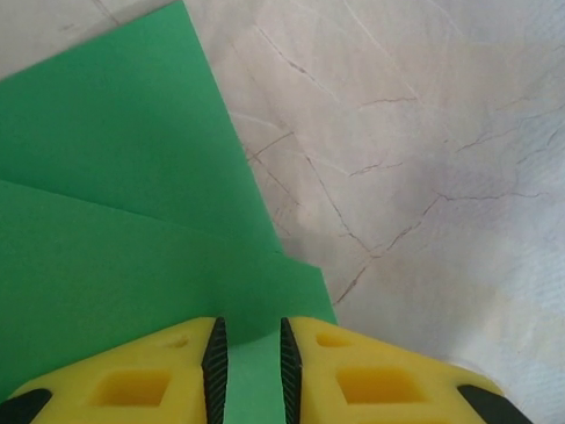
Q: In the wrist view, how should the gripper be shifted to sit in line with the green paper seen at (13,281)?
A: left: 3.4 centimeters; up: 2.9 centimeters
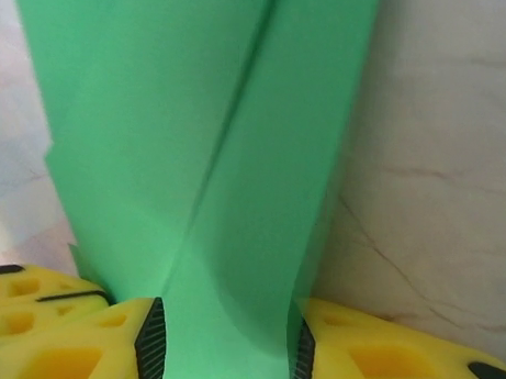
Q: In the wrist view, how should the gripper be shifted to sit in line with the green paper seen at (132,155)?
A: left: 2.3 centimeters; up: 2.5 centimeters
